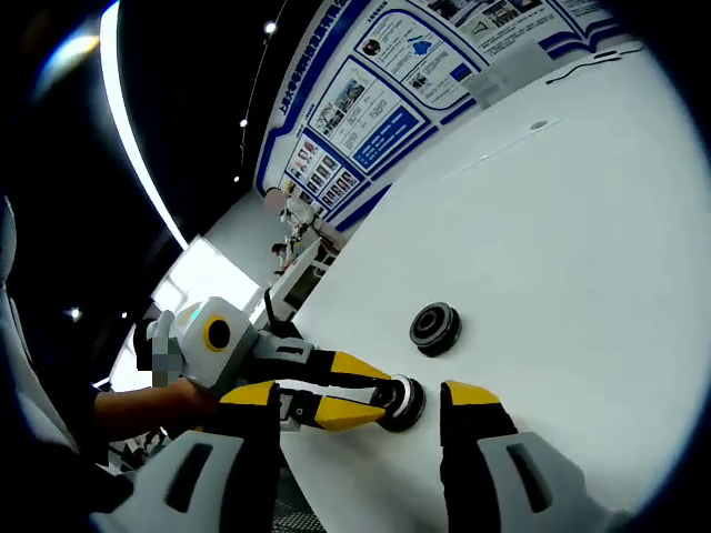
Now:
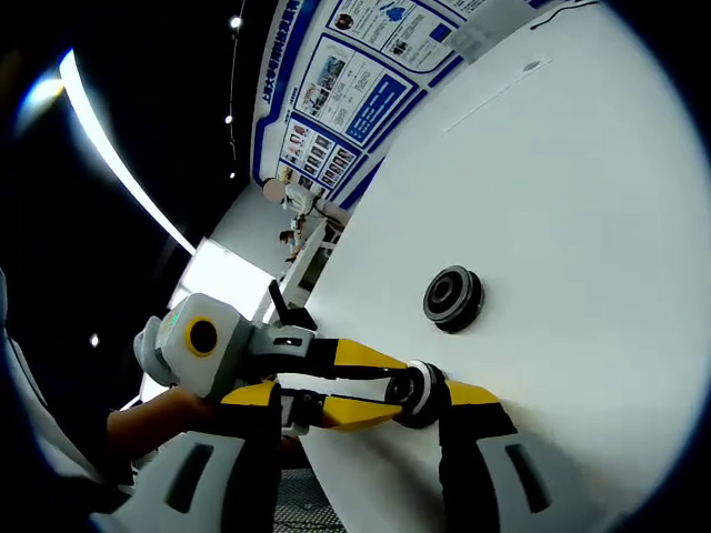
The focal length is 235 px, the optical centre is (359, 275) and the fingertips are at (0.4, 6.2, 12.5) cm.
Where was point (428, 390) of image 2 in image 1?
[407, 399]
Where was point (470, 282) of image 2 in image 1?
[451, 317]
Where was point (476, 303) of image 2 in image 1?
[453, 334]
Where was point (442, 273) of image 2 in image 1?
[428, 307]
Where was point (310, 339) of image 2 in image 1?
[310, 349]
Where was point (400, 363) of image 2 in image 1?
[386, 375]
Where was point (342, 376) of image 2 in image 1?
[334, 384]
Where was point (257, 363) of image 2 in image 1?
[259, 366]
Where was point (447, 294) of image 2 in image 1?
[430, 324]
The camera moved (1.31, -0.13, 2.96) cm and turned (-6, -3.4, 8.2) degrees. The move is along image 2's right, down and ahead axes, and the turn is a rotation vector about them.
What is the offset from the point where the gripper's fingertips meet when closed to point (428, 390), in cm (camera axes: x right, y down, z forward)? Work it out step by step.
Match in image 1: (407, 399)
Lens distortion: too large to triangulate
Depth by eye ≈ 11.3 cm
Right of the camera ≈ 3.8 cm
Down from the camera ≈ 6.3 cm
Offset = (right, down, depth) - fingertips = (3.8, 6.3, 11.3) - (0.4, 6.2, 12.5) = (3.4, 0.1, -1.2) cm
Would the fingertips close on that exact spot? maybe
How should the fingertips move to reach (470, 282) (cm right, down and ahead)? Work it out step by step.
Match in image 1: (451, 317)
Lens distortion: small
Without the rotation = (451, 317) rotated by (6, 3.4, -8.2) degrees = (470, 278)
Shift in y = 278 - 282 = -4 px, too small to triangulate
Depth by eye ≈ 13.2 cm
Right of the camera ≈ 6.7 cm
Down from the camera ≈ 0.5 cm
Offset = (right, down, depth) - fingertips = (6.7, 0.5, 13.2) - (0.4, 6.2, 12.5) = (6.3, -5.7, 0.7) cm
Would the fingertips close on that exact spot? no
